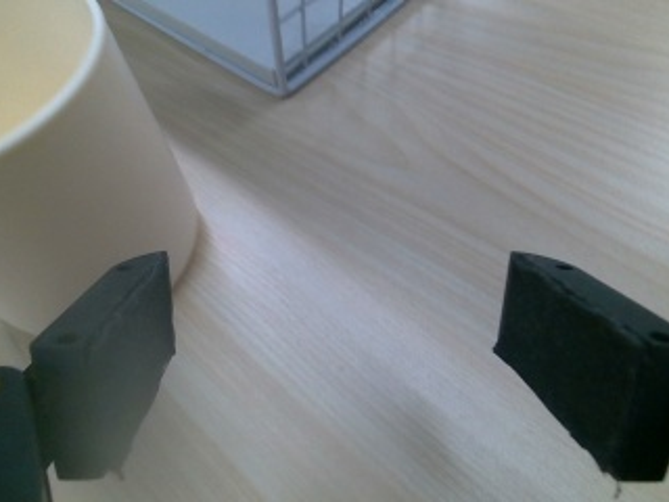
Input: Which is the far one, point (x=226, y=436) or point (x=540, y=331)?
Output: Point (x=226, y=436)
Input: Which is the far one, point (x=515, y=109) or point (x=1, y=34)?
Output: Point (x=515, y=109)
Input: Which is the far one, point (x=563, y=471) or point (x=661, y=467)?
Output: Point (x=563, y=471)
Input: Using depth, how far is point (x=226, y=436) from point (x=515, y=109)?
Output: Approximately 18.6 centimetres
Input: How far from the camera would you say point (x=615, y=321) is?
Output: Approximately 7.4 centimetres
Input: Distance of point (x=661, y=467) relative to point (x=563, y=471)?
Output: Approximately 7.7 centimetres
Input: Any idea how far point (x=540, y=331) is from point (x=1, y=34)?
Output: Approximately 17.3 centimetres
